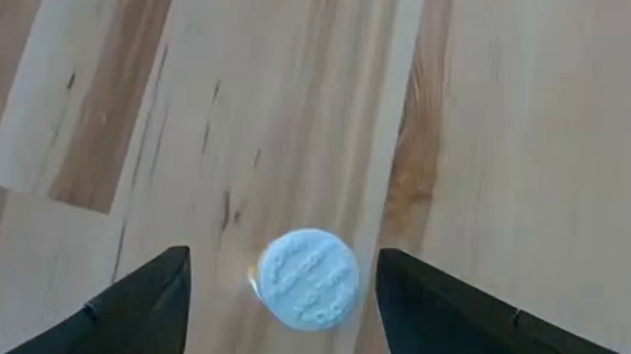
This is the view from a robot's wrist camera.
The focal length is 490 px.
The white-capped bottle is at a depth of nine centimetres.
